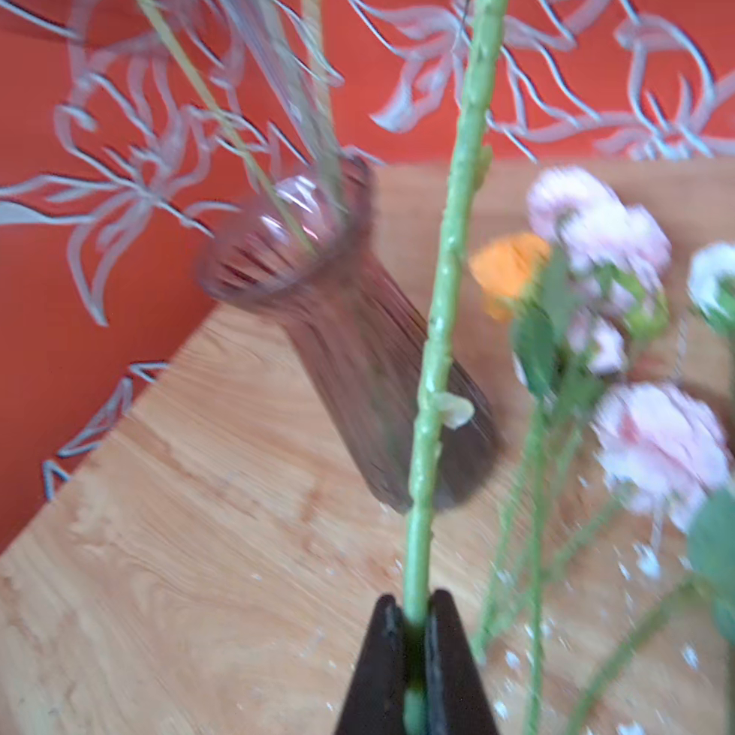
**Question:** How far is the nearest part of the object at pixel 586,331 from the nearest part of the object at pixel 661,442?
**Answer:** ~3 cm

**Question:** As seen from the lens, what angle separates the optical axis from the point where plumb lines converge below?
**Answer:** ~49 deg

